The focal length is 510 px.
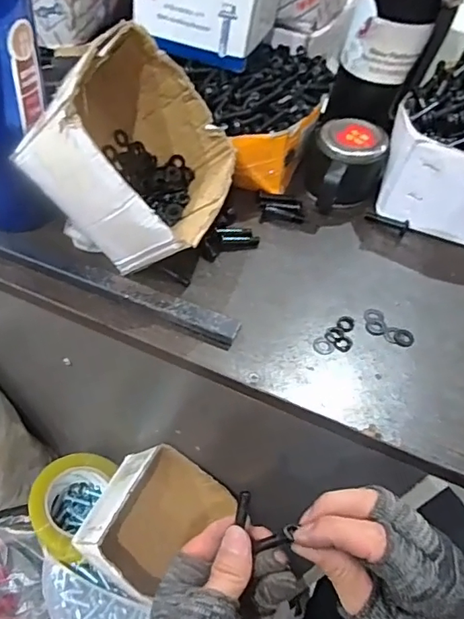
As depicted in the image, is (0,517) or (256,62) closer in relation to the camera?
(256,62)

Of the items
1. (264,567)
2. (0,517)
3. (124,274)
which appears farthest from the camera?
(0,517)

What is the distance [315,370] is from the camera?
40.7cm

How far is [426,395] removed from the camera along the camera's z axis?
40.6 cm

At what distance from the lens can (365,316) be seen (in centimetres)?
44.8

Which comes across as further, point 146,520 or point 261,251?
point 146,520

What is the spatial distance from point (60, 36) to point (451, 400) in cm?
50.4

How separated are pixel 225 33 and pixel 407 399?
0.345m

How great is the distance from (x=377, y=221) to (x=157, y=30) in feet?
0.889

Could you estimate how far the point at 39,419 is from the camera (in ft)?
2.032

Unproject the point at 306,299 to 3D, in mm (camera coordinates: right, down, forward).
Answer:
(59, -5, 453)

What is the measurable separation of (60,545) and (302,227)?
416 mm

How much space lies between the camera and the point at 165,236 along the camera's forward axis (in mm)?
386

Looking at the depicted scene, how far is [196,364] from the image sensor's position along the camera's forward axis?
0.395 m

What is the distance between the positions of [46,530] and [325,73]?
21.22 inches

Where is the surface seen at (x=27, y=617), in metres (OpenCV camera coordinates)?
(-0.312, 0.475, 0.690)

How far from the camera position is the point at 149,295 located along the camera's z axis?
420 millimetres

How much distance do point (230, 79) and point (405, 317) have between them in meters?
0.267

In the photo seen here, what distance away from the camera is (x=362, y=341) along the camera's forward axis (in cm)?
43.0

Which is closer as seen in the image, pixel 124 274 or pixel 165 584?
pixel 165 584

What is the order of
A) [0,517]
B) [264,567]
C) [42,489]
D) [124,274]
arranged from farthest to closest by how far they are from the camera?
[0,517], [42,489], [124,274], [264,567]

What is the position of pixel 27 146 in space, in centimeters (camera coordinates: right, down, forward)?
(-15.2, -11.8, 37.2)

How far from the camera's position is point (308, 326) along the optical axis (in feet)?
1.427
